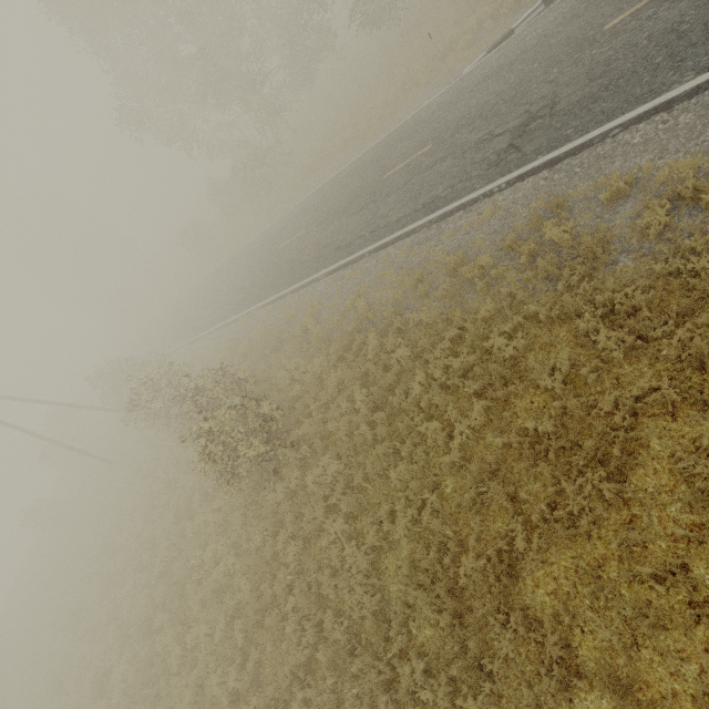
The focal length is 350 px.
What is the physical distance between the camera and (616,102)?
789cm

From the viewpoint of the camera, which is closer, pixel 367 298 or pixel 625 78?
pixel 625 78

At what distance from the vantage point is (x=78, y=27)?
2323 cm

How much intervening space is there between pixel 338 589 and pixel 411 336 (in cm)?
613

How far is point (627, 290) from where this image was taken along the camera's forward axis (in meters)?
6.01

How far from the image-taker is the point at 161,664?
10.1 meters

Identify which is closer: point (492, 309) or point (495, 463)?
point (495, 463)

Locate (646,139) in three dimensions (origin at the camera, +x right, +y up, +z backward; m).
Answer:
(5.93, 4.38, -7.20)

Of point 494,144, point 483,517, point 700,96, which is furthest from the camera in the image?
point 494,144

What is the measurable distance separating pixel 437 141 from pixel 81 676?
24.2 m

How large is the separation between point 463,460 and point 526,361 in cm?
234

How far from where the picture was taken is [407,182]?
12.7 meters

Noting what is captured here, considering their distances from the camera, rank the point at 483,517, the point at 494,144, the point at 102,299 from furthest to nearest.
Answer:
the point at 102,299 → the point at 494,144 → the point at 483,517

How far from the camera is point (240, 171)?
26.6m

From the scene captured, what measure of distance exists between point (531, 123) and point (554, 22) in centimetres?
439

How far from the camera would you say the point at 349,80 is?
83.7 ft

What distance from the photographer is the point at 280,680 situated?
283 inches

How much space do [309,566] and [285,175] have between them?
24.4m

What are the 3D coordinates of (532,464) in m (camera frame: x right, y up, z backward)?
(3.05, -1.89, -6.09)

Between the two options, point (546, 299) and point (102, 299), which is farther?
point (102, 299)

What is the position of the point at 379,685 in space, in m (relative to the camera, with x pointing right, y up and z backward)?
(0.42, -5.61, -6.02)

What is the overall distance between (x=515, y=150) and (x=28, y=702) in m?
27.9

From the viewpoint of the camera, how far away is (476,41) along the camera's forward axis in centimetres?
1445
